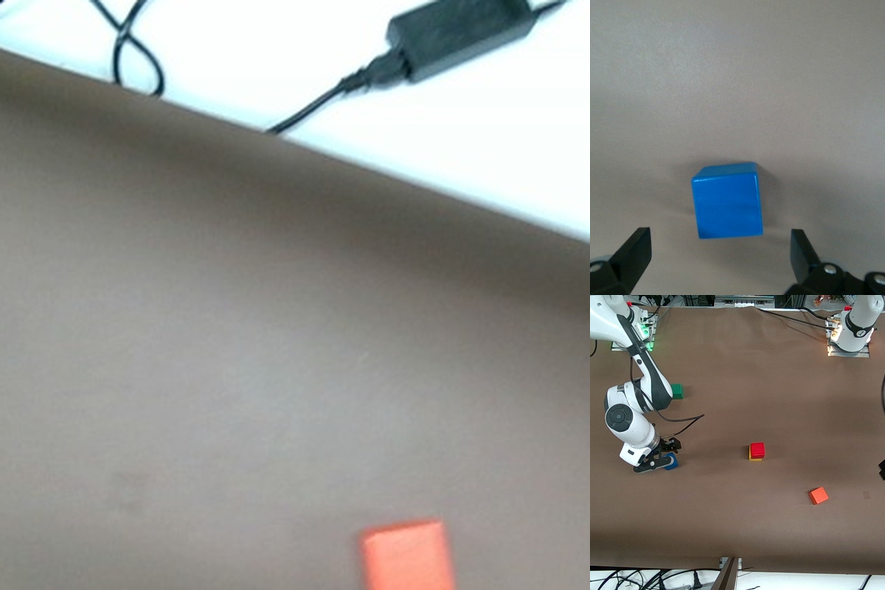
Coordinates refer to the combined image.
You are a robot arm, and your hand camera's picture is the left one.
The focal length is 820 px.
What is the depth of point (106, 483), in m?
0.58
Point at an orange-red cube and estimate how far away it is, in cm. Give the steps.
Position in the image: (405, 565)
Edges: (362, 572), (453, 557)
Apparent size = sqrt((453 - 362)^2 + (572 - 557)^2) = 92 px
Actual size ≈ 6.3 cm
Depth = focal length * actual size / apparent size = 820 * 6.3 / 92 = 56.2 cm
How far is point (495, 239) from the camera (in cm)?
61.6
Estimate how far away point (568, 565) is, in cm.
59.8
